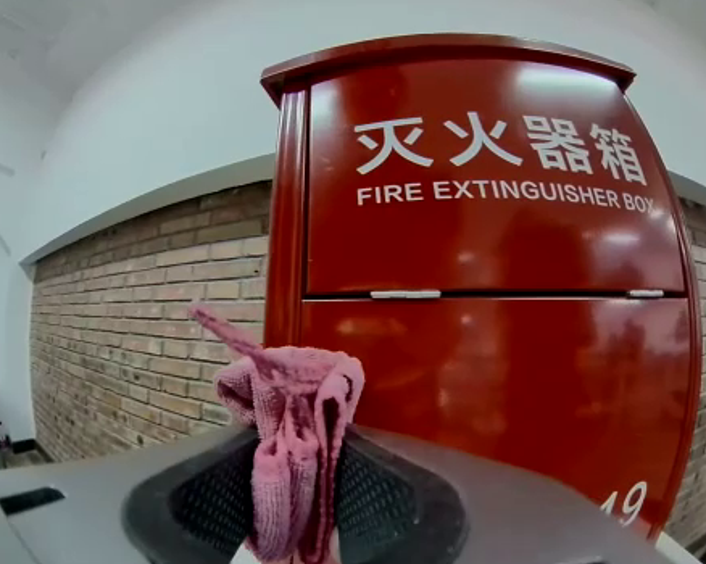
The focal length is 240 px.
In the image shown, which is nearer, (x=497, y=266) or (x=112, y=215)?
(x=497, y=266)

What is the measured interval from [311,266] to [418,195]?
0.251 ft

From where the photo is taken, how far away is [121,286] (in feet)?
2.201

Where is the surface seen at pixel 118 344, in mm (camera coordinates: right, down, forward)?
(-856, 218, 625)

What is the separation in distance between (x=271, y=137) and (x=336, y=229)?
0.512 m

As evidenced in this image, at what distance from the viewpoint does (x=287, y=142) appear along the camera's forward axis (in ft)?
0.556

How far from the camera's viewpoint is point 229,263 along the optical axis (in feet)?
2.040

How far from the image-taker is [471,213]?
0.138 metres

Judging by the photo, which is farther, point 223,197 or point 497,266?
point 223,197

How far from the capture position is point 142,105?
0.646 metres

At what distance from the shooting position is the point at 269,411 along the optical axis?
78mm

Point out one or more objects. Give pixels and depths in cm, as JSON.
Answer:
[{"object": "box", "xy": [484, 284], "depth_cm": 13.0}, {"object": "cloth", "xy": [287, 442], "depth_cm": 7.4}]

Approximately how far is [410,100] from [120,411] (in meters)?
1.153

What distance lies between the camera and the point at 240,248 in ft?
2.054

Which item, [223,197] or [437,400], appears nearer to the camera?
[437,400]

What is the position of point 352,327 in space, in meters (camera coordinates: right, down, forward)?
(0.000, 0.026, 0.135)

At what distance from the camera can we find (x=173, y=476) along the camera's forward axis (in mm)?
42

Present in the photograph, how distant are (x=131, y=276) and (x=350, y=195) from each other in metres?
0.958
